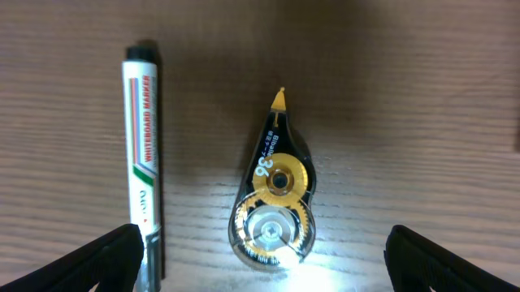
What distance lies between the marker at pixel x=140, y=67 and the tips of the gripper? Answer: Estimated at 10.2 cm.
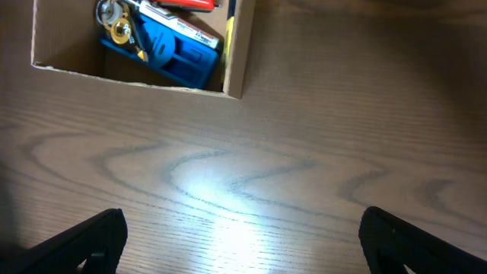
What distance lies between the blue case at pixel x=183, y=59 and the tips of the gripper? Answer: Estimated at 24.0 cm.
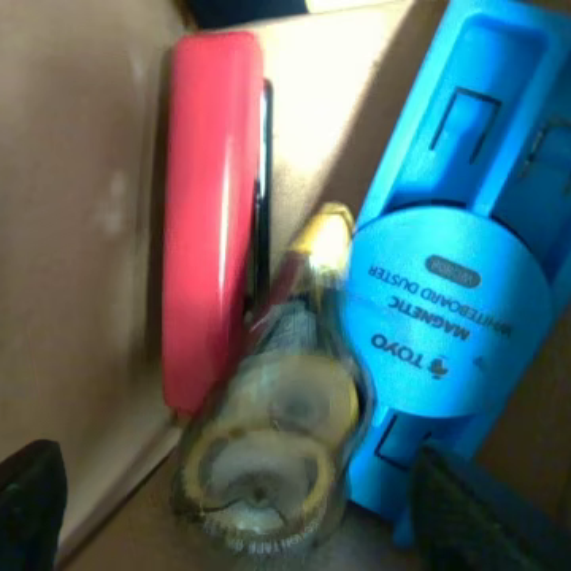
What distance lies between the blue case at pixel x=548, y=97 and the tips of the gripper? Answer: Estimated at 10.7 cm.
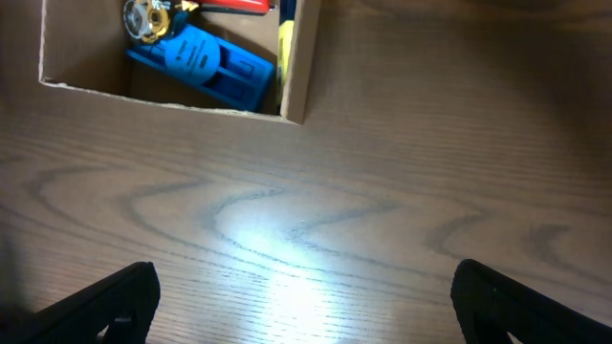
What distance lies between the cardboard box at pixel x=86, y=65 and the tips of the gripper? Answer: Estimated at 28.1 cm.
